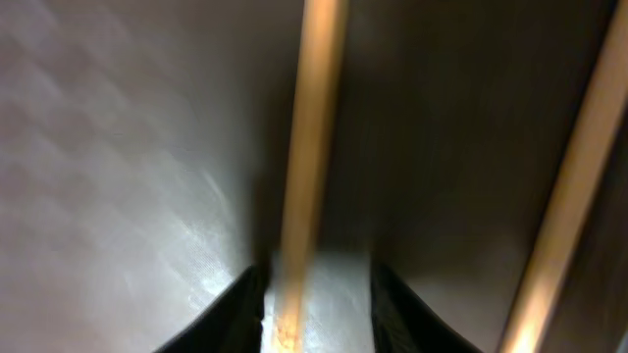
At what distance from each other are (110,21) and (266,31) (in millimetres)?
41

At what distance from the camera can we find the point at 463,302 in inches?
3.85

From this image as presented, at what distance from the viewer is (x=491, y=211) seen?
91 millimetres

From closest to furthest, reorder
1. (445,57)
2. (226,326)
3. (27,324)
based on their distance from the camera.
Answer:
1. (226,326)
2. (445,57)
3. (27,324)

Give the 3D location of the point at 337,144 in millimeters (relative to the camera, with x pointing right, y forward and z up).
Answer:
(7, 87, 8)

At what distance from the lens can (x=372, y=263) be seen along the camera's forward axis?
0.10 meters

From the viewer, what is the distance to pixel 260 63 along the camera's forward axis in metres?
0.08

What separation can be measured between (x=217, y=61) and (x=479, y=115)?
0.07 m

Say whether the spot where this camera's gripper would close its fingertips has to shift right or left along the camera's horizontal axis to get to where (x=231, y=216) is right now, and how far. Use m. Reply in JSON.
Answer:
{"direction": "left", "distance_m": 0.023}

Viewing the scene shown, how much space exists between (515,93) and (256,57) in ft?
0.23

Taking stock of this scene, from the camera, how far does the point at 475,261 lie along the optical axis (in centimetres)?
9.4

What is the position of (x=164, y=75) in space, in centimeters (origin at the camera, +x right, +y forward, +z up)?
(-4.0, 8.5, 2.7)

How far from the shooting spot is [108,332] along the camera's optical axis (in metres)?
0.10

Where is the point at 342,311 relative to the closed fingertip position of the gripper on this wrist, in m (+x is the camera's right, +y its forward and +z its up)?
(0.010, 0.005, -0.008)

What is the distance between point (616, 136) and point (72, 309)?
0.17 meters

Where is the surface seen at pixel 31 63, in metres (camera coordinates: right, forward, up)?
(-0.075, 0.085, 0.030)

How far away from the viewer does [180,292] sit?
0.320 ft

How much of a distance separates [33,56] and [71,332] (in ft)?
0.28

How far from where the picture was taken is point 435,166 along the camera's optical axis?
0.09 m

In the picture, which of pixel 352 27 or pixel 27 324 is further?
pixel 27 324

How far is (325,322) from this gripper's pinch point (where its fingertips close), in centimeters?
1.4

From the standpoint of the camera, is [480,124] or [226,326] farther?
[480,124]

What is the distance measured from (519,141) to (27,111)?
0.445ft

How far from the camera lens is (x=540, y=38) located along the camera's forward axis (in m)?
0.08

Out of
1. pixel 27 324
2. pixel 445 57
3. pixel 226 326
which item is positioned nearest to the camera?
pixel 226 326
